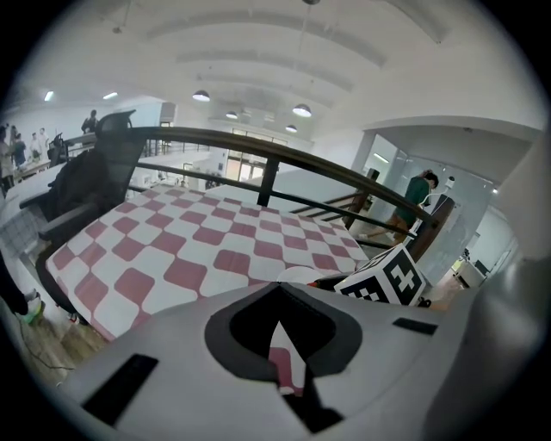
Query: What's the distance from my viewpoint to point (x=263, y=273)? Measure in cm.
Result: 28.9cm
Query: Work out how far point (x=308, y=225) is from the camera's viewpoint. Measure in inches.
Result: 21.8in
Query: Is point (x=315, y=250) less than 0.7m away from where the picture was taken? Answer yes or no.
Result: yes
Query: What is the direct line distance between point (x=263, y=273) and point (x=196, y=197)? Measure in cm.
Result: 44.1cm
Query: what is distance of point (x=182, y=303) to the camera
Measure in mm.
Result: 175mm
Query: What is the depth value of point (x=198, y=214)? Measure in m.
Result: 0.410m
